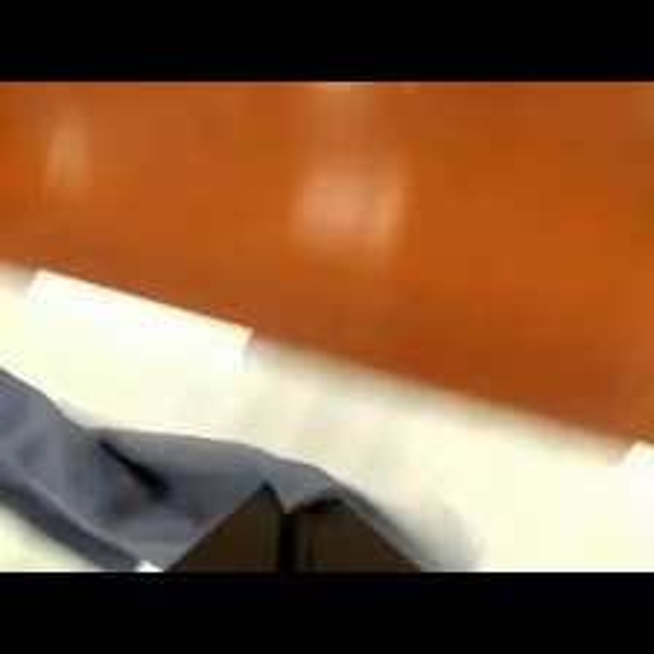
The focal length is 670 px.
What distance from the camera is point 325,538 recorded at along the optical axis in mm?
148

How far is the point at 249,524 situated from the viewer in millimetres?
155

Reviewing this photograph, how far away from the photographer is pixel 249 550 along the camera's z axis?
0.460 ft
